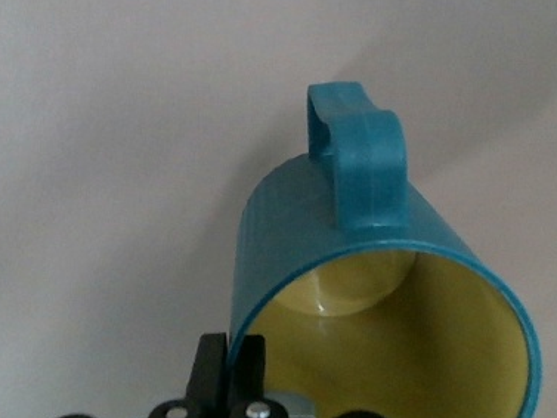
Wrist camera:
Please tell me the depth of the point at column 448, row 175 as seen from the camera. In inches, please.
The camera is 12.2 inches from the point at column 448, row 175.
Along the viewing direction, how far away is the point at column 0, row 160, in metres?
0.291 metres.
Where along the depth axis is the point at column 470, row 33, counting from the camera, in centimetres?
Maybe 27.9 centimetres.
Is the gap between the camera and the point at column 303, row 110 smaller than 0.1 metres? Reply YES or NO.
NO
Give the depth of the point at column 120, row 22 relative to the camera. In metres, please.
The camera is 0.267 metres from the point at column 120, row 22.
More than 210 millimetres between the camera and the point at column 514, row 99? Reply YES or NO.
YES
